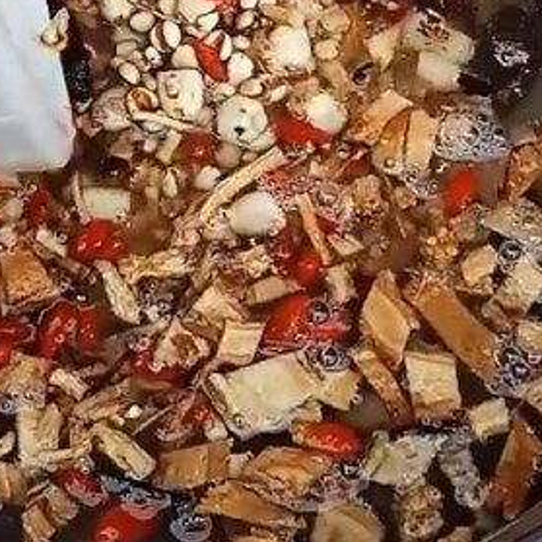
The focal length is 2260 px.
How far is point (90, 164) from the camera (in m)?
0.56
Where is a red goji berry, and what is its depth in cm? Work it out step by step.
Position in the image: (302, 323)
Edges: (265, 329), (346, 319)
Span in pixels = sqrt((346 - 265)^2 + (329 - 319)^2) = 82 px
Physical span: about 2.0 cm
Depth = focal length * physical span / span in pixels = 2260 * 2.0 / 82 = 55.1 cm
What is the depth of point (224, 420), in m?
0.53
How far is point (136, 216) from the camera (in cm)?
55.5
